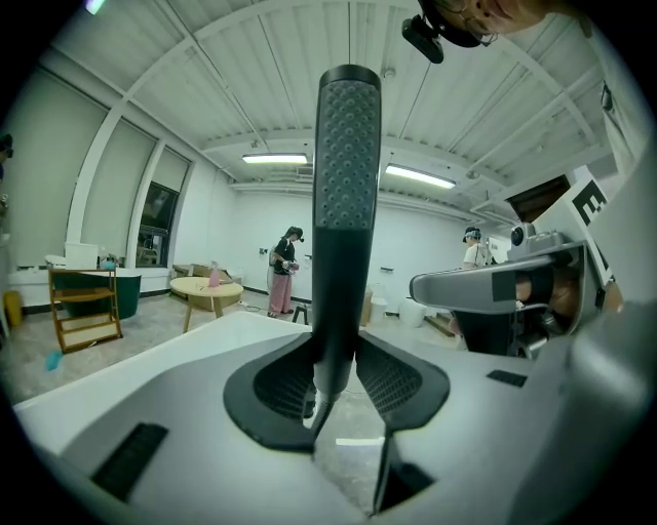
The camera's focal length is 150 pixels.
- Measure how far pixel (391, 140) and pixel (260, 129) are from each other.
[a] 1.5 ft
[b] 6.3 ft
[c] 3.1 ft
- b
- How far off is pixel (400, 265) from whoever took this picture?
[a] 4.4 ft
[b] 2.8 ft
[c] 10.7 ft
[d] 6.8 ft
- c
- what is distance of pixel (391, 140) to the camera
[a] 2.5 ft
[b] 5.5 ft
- b
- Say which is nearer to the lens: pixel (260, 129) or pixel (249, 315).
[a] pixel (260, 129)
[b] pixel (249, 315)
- b
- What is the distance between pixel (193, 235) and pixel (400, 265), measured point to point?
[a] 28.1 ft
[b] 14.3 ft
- b
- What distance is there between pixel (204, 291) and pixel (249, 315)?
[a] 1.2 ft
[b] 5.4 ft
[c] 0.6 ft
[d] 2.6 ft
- a
